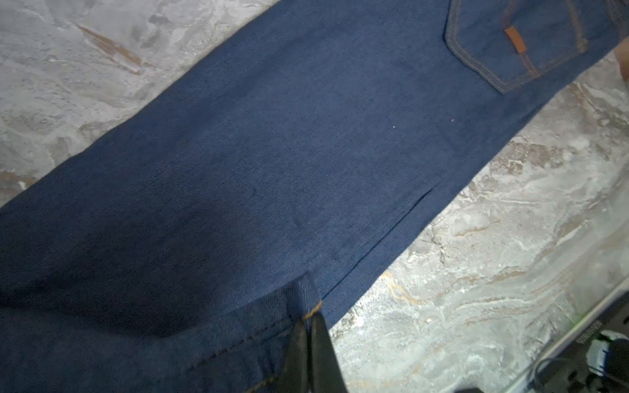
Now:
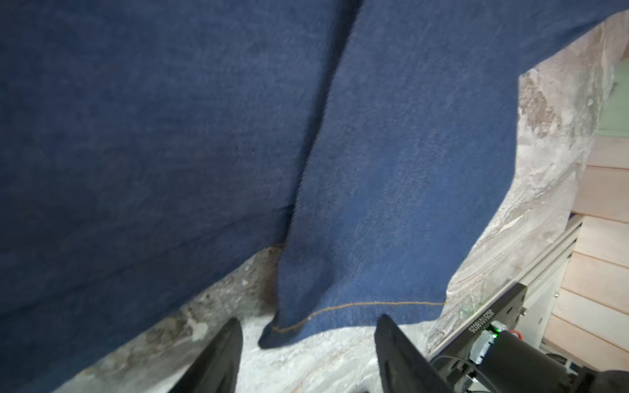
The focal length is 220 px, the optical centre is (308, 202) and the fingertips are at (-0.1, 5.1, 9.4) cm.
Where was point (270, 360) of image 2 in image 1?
[396, 343]
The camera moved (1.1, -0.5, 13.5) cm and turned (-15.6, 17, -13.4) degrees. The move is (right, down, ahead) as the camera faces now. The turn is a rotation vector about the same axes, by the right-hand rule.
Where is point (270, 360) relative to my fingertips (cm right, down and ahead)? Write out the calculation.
In image 1: (396, 343)
Lens distortion: small
Corrected for the turn = (396, 343) rotated by (15.6, -17, 13.4) degrees = (298, 272)
Parallax in y = 272 − 360 = -88 px
Pixels from centre = 272 − 202 = 70 px
Depth = (focal length × move down − pixels from centre × move ahead) / parallax = (220 × (-0.5) − 70 × 13.5) / (-88) = (-110 − 945) / (-88) = -1055 / (-88) = 12.0 cm
Right of the camera ≈ -2.0 cm
Down from the camera ≈ 8.0 cm
From the fingertips = (right, down, depth) − fingertips = (-2.0, 8.0, 12.0) − (-0.1, 5.1, 9.4) = (-1.9, 2.9, 2.6) cm
Is that point where the fingertips would close? no
